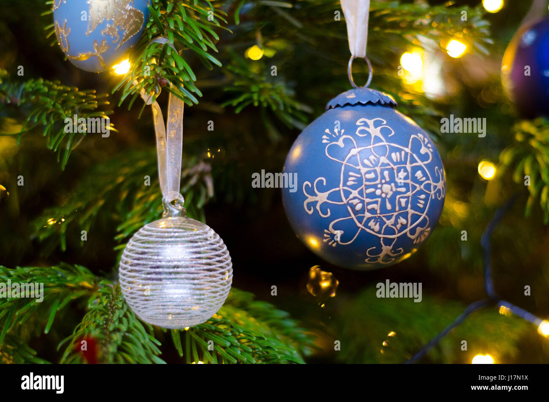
* **closest between the white ribbed glass ball seen at (175,272) and the spot at (389,324):** The white ribbed glass ball seen at (175,272)
* **closest between the spot at (20,178) and the blue ornament with gold decoration seen at (364,183):** The blue ornament with gold decoration seen at (364,183)
* **closest between the spot at (287,69) and the metal ornament cap seen at (361,98):** The metal ornament cap seen at (361,98)
* **camera range to the silver ribbon seen at (168,140):** 0.314m
* **the spot at (351,225) distance from lens:** 0.324m
* **distance from the metal ornament cap seen at (361,98) to the blue ornament with gold decoration seen at (364,183):** 0.048m
* **the silver ribbon seen at (168,140) / the white ribbed glass ball seen at (175,272) distance:** 0.063m
